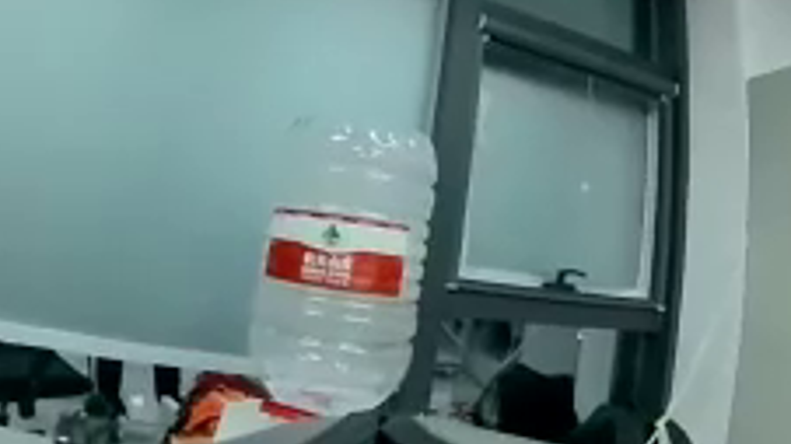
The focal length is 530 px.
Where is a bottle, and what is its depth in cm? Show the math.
Location: (348, 242)
Opposite edges: (264, 259), (417, 281)
Apparent size = sqrt((417 - 264)^2 + (281 - 259)^2) = 155 px
Physical size: about 20.6 cm
Depth = focal length * physical size / apparent size = 530 * 20.6 / 155 = 70.4 cm
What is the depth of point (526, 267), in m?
1.52
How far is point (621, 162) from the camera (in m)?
1.70
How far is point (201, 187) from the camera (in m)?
1.27
